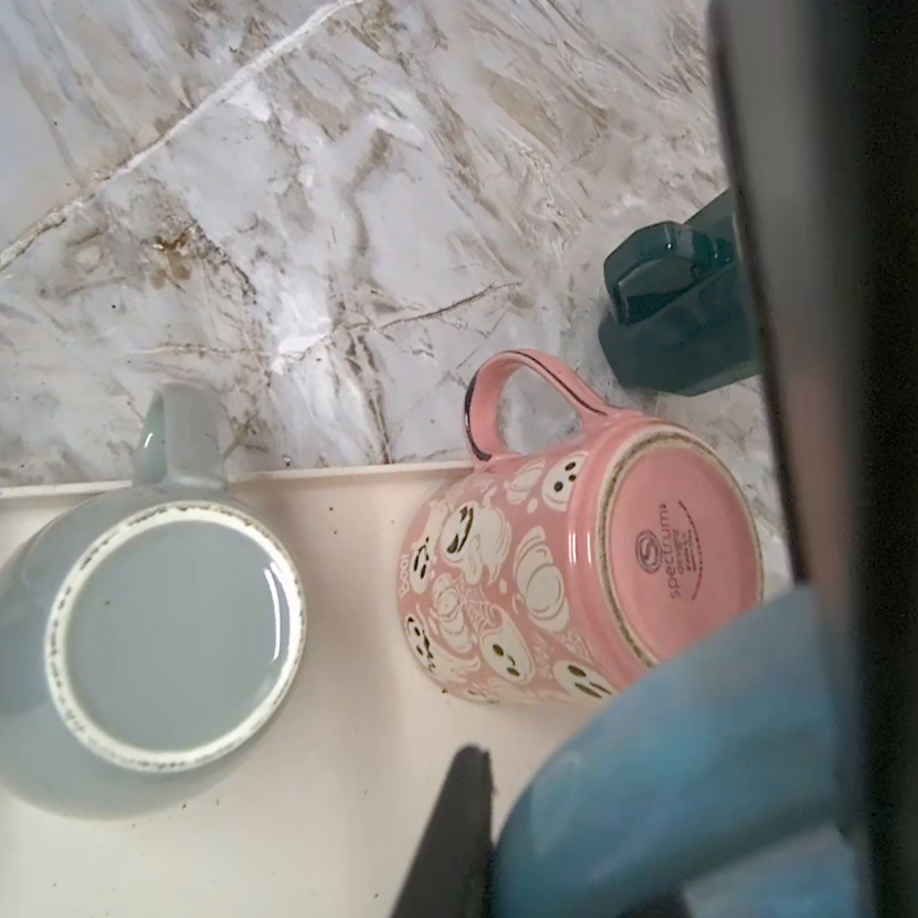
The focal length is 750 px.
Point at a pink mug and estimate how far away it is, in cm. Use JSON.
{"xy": [581, 556], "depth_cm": 21.3}
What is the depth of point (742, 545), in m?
0.254
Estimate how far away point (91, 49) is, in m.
0.299
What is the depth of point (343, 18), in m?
0.383
